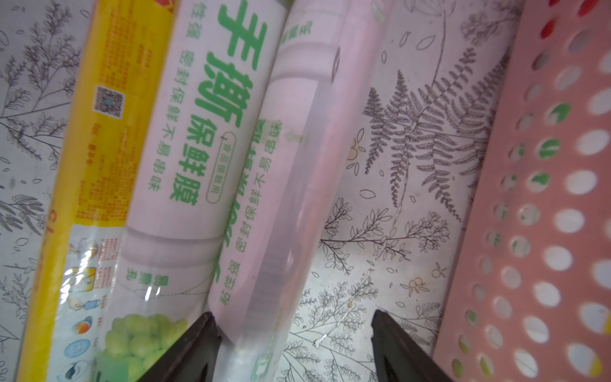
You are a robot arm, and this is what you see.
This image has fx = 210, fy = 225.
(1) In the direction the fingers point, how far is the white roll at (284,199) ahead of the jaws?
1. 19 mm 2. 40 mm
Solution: 1
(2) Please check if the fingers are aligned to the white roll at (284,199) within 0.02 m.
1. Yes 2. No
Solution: 2
